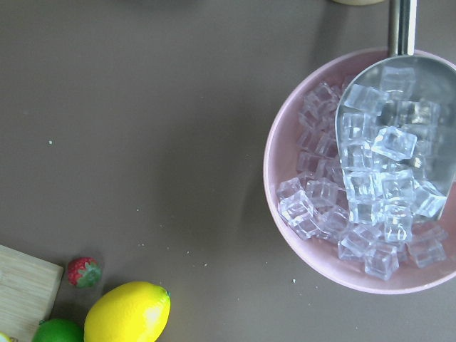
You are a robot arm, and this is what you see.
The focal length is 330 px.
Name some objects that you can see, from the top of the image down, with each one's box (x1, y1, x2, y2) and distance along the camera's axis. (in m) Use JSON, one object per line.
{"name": "metal scoop", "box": [336, 0, 456, 196], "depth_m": 0.260}
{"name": "pink bowl", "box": [264, 48, 456, 294], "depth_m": 0.319}
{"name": "clear ice cube", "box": [380, 66, 415, 100], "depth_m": 0.274}
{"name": "clear ice cube", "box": [343, 83, 388, 116], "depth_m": 0.274}
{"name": "clear ice cube", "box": [341, 112, 376, 141], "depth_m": 0.277}
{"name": "clear ice cube", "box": [372, 126, 417, 161], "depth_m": 0.267}
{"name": "clear ice cube", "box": [340, 140, 373, 171], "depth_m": 0.277}
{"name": "clear ice cube", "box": [380, 169, 415, 203], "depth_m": 0.271}
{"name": "clear ice cube", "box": [276, 177, 304, 200], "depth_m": 0.312}
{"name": "clear ice cube", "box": [306, 177, 338, 207], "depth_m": 0.305}
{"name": "clear ice cube", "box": [411, 180, 447, 217], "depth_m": 0.268}
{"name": "clear ice cube", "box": [279, 190, 314, 227], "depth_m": 0.294}
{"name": "clear ice cube", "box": [383, 204, 413, 242], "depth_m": 0.275}
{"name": "clear ice cube", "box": [341, 226, 378, 257], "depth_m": 0.287}
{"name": "clear ice cube", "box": [365, 242, 399, 281], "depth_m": 0.280}
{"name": "wooden cutting board", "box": [0, 245, 63, 342], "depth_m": 0.363}
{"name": "red strawberry", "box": [68, 257, 102, 288], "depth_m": 0.346}
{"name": "yellow lemon", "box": [84, 281, 170, 342], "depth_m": 0.318}

